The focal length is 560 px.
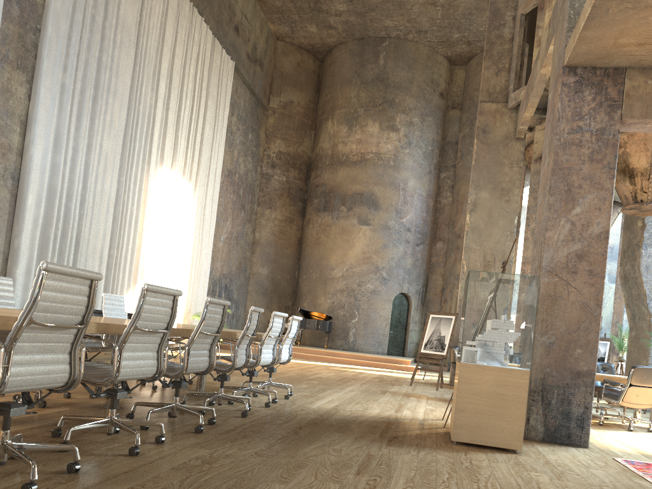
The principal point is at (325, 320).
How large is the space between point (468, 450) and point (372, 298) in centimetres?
1504

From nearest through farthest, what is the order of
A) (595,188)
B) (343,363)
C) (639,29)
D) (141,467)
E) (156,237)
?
(141,467), (639,29), (595,188), (156,237), (343,363)

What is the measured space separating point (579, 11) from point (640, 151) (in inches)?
181

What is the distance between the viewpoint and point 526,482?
12.3ft

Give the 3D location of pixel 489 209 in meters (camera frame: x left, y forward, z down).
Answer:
(-3.68, 12.62, -2.49)

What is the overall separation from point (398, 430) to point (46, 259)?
742 cm

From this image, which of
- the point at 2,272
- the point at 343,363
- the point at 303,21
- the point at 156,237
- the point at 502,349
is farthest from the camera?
the point at 502,349

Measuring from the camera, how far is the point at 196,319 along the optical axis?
16.2 metres

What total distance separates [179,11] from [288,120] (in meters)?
8.01

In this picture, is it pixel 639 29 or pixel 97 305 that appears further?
pixel 97 305

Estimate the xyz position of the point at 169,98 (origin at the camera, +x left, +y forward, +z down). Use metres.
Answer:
(3.75, 13.36, -5.30)

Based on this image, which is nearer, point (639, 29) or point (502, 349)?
point (639, 29)

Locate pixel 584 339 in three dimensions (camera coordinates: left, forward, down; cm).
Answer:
(-259, 561, 19)

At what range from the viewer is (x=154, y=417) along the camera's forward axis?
182 inches

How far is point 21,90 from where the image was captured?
9.11 m

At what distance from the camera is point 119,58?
445 inches

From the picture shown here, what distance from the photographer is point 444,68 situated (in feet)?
68.1

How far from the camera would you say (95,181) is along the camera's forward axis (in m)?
11.0

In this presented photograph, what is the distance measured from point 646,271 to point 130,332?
1129cm

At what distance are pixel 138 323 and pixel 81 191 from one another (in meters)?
8.42

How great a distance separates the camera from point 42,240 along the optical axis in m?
9.74

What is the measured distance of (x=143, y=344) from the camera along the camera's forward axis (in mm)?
3529

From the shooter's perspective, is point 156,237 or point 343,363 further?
point 343,363
